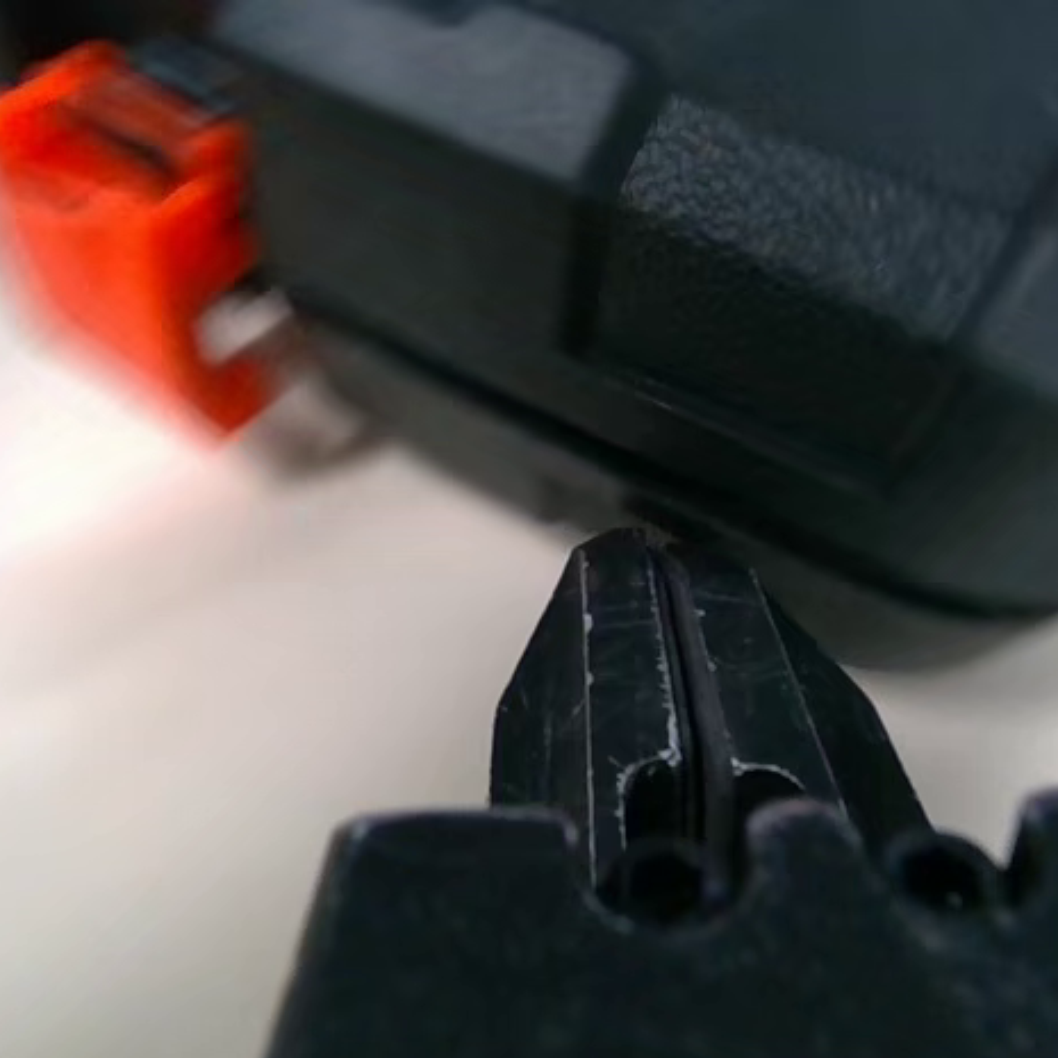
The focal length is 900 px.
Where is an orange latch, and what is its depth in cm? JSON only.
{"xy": [110, 183], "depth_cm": 10.0}
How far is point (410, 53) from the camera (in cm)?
7.5
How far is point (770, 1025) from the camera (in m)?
0.050
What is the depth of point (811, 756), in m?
0.064
